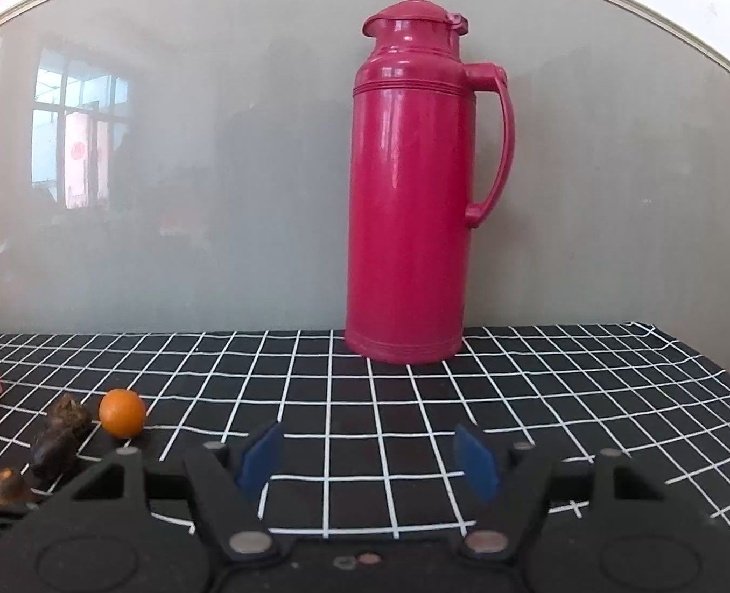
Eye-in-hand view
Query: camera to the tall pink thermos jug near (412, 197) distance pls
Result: I'd say 15 inches.
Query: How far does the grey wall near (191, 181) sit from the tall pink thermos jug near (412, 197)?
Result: Around 11 inches, point to point.
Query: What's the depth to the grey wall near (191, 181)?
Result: It's 18 inches away.
